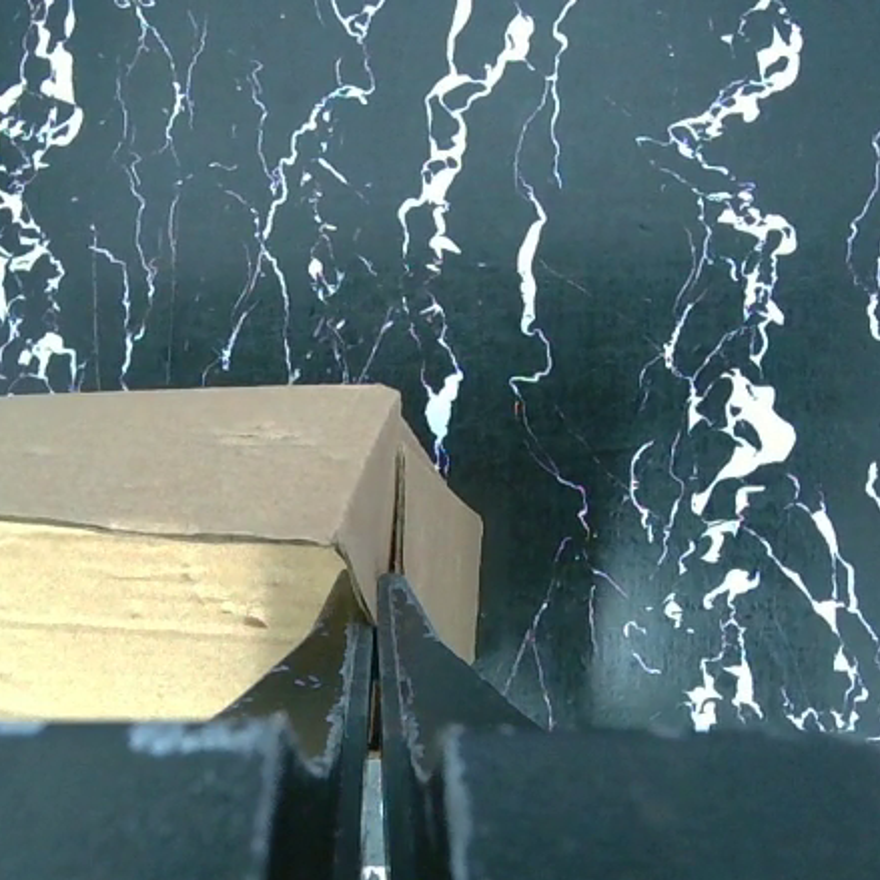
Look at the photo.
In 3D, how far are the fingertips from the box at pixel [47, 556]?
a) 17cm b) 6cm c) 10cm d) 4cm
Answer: b
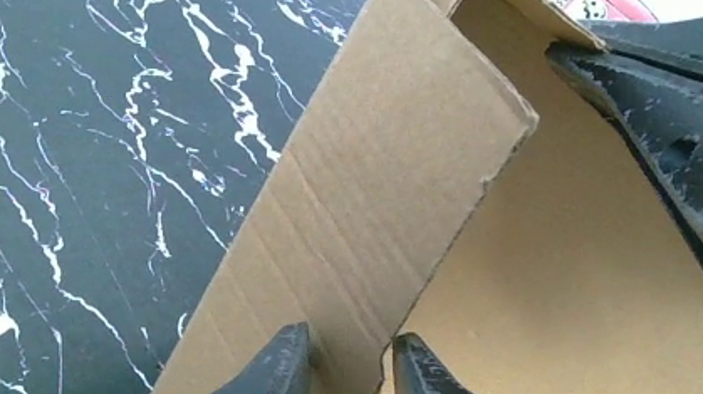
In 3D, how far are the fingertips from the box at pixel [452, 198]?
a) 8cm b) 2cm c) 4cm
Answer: c
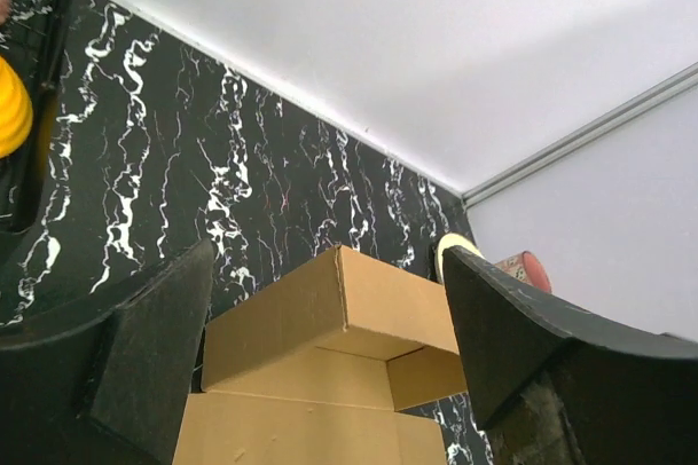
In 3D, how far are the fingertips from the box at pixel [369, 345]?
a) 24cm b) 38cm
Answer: b
